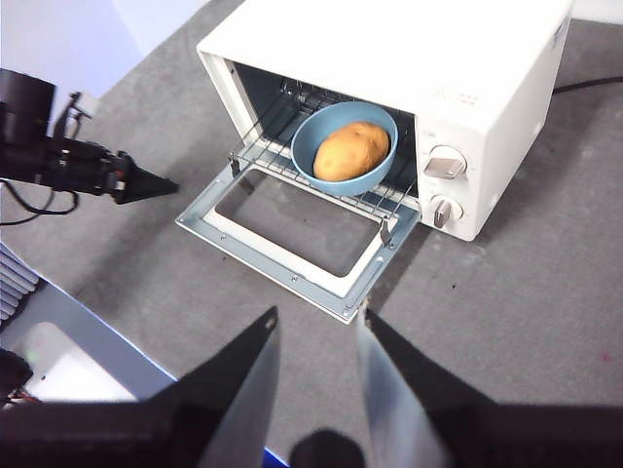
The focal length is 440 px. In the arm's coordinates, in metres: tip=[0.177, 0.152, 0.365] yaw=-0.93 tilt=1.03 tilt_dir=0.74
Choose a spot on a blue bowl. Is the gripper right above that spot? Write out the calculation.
Blue bowl: pixel (336, 116)
Going straight down, the gripper lands: below the image
Error right in the image ≈ -0.013 m
Error up in the image ≈ 0.355 m
Image right, in the arm's axes = (cos(yaw), sin(yaw)) = (cos(-0.93), sin(-0.93)) = (0.598, -0.802)
Image up, in the arm's axes = (-sin(yaw), cos(yaw)) = (0.802, 0.598)
Move = error right × image right + error up × image up = -0.013 × (0.598, -0.802) + 0.355 × (0.802, 0.598) = (0.277, 0.223) m
Target = tip + move = (0.177, 0.152) + (0.277, 0.223) = (0.454, 0.375) m
Distance to move = √(0.277² + 0.223²) = 0.356 m
Lined up (within 0.02 m)? 0.356 ≥ 0.02, so no
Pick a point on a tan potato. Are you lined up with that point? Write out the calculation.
Tan potato: pixel (355, 148)
Going straight down, the gripper lands: below the image
Error right in the image ≈ 0.007 m
Error up in the image ≈ 0.297 m
Image right, in the arm's axes = (cos(yaw), sin(yaw)) = (cos(-0.93), sin(-0.93)) = (0.598, -0.802)
Image up, in the arm's axes = (-sin(yaw), cos(yaw)) = (0.802, 0.598)
Move = error right × image right + error up × image up = 0.007 × (0.598, -0.802) + 0.297 × (0.802, 0.598) = (0.242, 0.172) m
Target = tip + move = (0.177, 0.152) + (0.242, 0.172) = (0.419, 0.324) m
Distance to move = √(0.242² + 0.172²) = 0.297 m
Lined up (within 0.02 m)? 0.297 ≥ 0.02, so no
